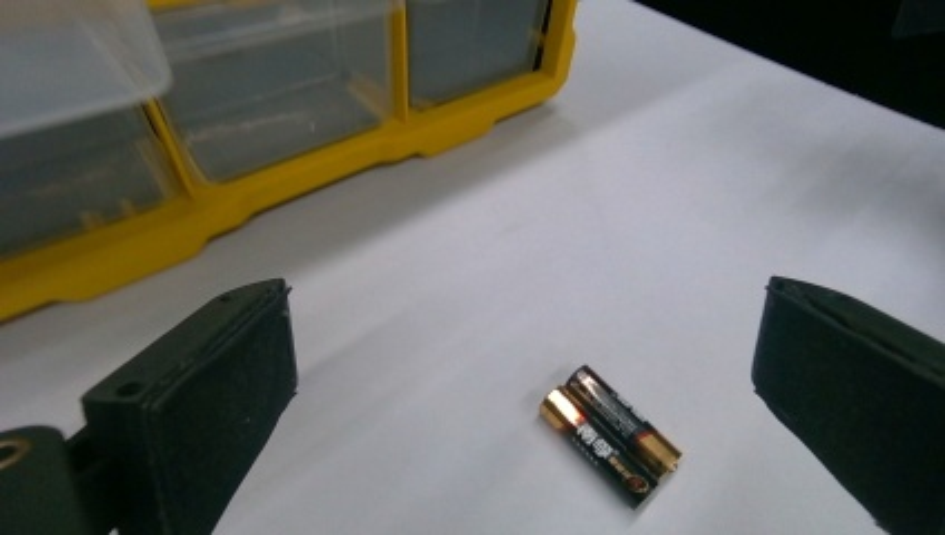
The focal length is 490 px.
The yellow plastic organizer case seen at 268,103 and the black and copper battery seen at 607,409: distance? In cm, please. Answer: about 20.5 cm
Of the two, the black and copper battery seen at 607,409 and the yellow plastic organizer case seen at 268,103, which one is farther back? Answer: the yellow plastic organizer case
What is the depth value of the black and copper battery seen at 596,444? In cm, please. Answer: about 18.0 cm
